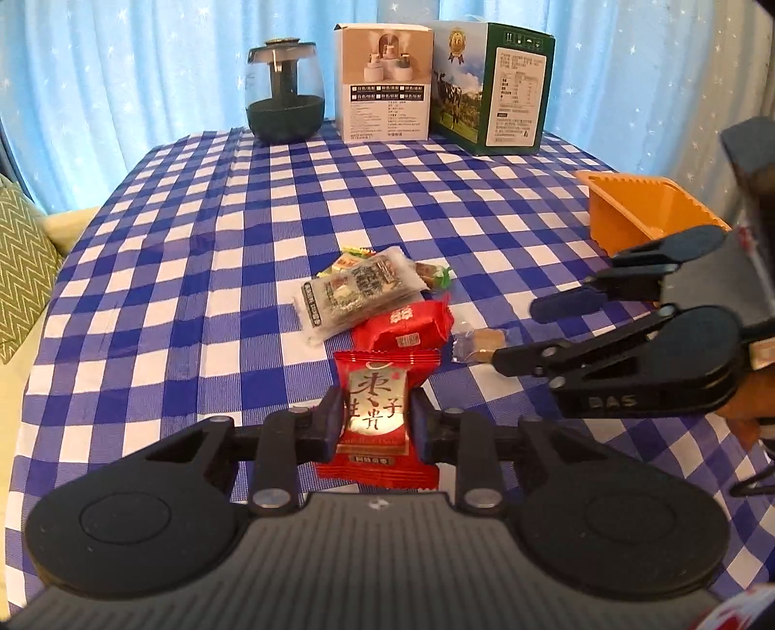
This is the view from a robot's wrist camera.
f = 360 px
(1) The green box at (494, 87) vs the grey packet at (359, 291), which is nearer the lens?
Solution: The grey packet
(2) Along whichever side is longest, how long is the grey packet at (359, 291)?
Solution: 9.0 centimetres
(3) Depth to the white box at (383, 83), please.
Solution: 45.8 centimetres
(4) ok so the red date-snack packet at (380, 388) and the green-wrapped candy at (434, 276), which one is further away from the camera in this shot
Solution: The green-wrapped candy
(5) The red date-snack packet at (380, 388) is how far from the green-wrapped candy at (434, 276)?
Solution: 13.9 centimetres
